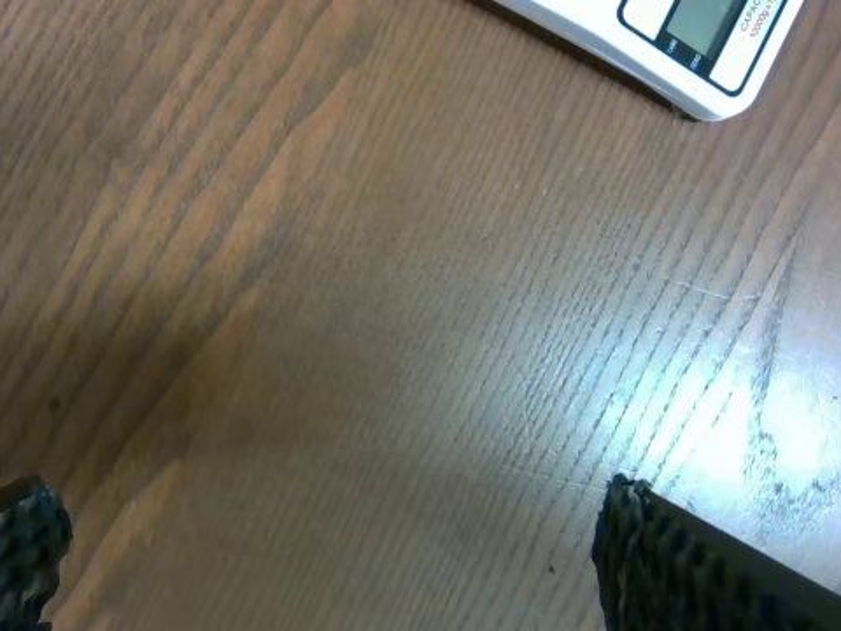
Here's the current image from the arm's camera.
Q: Give me the range from the camera to the scale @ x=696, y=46. Measure in millimetres. Return JSON.
A: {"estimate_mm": 200}
Q: Where's the scale relative to the claw, left or right? Return JSON.
A: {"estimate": "right"}
Q: Up or down in the image to point at the scale? Return JSON.
A: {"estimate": "up"}
